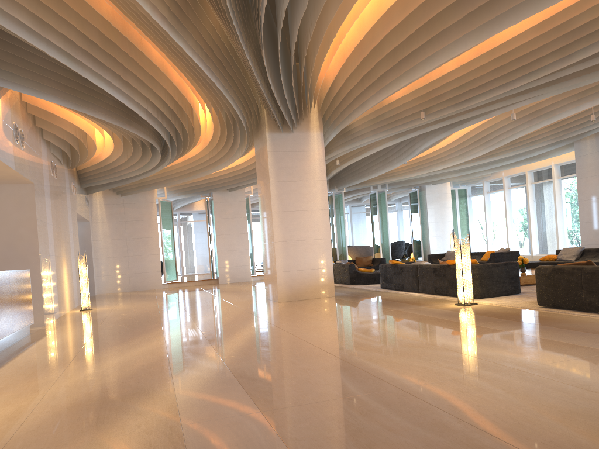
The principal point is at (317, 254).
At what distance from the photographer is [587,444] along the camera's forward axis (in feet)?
8.13

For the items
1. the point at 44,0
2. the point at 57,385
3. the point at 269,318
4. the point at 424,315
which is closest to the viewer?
the point at 57,385

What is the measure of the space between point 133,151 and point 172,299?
4.05 m

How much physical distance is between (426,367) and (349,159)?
11.7m

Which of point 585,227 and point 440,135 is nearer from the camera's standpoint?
point 440,135

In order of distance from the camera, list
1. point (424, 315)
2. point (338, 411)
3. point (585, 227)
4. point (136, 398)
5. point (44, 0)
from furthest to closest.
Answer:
point (585, 227) → point (424, 315) → point (44, 0) → point (136, 398) → point (338, 411)

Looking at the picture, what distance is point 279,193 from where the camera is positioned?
10.8 meters

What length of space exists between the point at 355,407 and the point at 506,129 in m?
11.5

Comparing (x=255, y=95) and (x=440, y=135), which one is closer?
(x=255, y=95)

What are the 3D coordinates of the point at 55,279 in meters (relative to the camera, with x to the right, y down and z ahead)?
(-5.45, 0.51, 10.79)

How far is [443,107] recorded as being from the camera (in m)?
10.0

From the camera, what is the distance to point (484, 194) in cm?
2274

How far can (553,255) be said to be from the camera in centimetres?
1312

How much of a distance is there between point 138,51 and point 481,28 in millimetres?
4672

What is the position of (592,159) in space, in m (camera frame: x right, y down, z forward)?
(7.51, -2.60, 14.17)

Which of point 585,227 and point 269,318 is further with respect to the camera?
point 585,227

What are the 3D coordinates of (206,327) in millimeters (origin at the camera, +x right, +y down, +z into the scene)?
(-1630, 1080, 7641)

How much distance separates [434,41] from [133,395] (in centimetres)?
582

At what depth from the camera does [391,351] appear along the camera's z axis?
197 inches

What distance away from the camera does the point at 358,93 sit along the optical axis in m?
9.00

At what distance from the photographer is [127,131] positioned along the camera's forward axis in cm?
1059

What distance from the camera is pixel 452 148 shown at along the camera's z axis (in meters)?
16.1

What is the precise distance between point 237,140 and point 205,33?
18.9 feet
